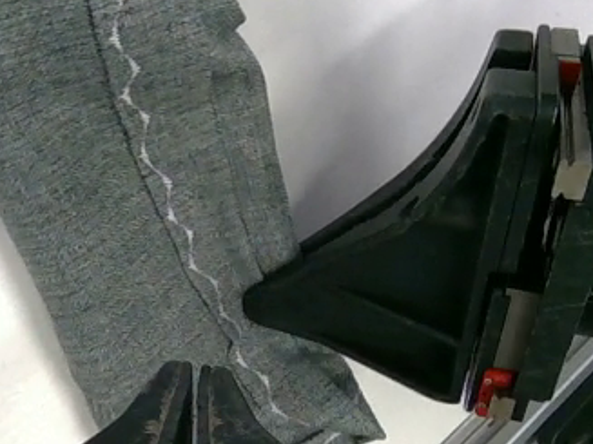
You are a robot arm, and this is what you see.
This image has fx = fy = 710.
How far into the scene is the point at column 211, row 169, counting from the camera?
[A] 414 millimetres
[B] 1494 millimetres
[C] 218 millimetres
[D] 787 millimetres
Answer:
[C]
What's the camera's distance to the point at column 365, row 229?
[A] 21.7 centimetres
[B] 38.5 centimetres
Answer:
[A]
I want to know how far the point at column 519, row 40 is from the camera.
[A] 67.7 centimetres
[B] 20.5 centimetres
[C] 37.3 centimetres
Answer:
[B]
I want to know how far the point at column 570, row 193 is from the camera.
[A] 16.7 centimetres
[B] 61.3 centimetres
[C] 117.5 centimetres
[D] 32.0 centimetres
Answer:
[A]
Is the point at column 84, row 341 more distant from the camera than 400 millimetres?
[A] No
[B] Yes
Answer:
[A]
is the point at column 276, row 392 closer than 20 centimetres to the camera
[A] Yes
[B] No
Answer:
[B]
